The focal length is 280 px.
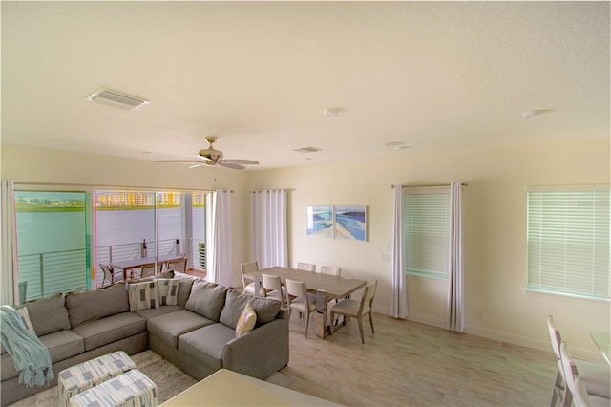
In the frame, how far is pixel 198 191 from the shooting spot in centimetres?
589

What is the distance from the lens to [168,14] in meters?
1.16

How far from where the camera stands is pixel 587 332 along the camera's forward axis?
3461 mm

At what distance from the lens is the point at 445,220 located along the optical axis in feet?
14.4

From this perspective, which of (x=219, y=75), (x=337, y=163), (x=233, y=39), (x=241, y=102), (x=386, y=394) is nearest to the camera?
(x=233, y=39)

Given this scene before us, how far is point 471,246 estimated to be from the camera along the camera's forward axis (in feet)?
13.7

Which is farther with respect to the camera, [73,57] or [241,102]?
[241,102]

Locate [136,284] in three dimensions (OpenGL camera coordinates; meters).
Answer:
(-2.46, -1.17, -4.08)

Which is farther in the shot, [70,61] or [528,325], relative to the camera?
[528,325]

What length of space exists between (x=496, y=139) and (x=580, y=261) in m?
1.84

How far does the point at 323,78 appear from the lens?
1775 mm

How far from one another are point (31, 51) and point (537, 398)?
188 inches

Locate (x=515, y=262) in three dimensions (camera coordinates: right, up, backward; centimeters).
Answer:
(289, -81, -388)

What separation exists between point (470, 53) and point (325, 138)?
1950 mm

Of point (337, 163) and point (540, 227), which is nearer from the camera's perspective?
point (540, 227)

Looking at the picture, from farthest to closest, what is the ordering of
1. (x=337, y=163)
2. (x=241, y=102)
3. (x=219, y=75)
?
(x=337, y=163) → (x=241, y=102) → (x=219, y=75)

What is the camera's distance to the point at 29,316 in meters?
3.12

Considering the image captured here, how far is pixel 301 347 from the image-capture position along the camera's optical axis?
381 cm

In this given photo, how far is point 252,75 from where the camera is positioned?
5.68ft

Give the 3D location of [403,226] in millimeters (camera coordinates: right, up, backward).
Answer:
(1621, -387, -4660)

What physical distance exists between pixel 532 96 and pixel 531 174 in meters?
2.22

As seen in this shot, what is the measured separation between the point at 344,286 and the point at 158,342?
2.56 meters

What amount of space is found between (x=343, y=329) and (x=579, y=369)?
105 inches
